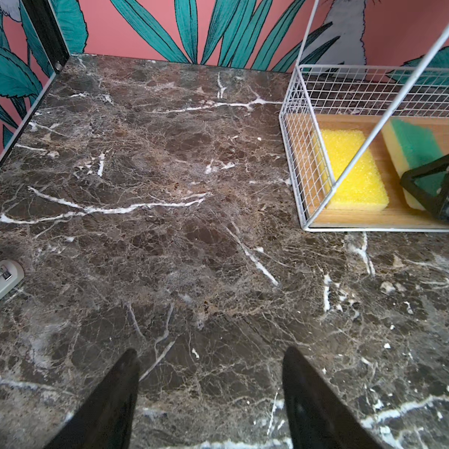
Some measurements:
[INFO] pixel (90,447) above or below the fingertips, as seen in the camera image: below
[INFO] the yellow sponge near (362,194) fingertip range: 29 cm
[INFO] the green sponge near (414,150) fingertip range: 39 cm
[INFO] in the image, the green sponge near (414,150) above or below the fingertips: above
